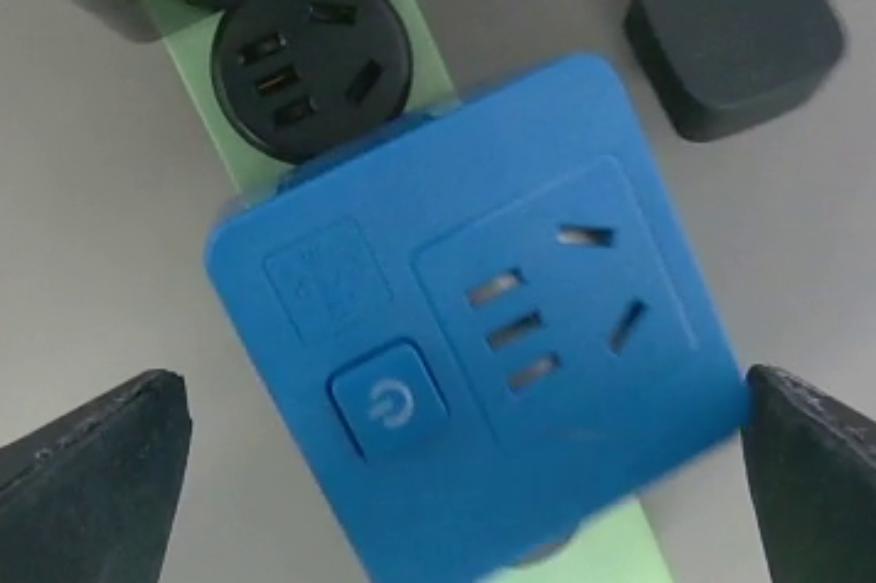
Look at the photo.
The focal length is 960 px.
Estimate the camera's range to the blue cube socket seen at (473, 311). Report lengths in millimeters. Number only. 127
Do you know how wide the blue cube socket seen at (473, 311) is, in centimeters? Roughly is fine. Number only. 6
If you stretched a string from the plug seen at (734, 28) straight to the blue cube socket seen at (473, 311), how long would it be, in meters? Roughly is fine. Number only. 0.10
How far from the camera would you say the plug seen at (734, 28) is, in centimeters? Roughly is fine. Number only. 19
